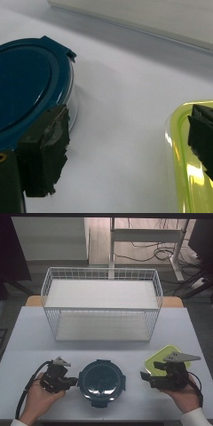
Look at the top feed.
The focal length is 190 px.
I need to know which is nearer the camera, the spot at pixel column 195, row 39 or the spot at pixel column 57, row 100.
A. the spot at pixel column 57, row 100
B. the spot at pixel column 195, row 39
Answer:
A
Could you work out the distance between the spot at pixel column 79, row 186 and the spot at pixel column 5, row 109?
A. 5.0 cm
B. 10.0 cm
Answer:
B
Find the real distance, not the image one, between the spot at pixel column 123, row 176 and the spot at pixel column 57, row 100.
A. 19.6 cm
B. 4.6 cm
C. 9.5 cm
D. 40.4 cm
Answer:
C
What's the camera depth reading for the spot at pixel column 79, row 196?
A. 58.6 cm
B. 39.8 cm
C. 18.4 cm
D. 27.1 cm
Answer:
C
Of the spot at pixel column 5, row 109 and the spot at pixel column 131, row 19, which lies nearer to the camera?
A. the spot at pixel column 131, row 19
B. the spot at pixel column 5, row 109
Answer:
B
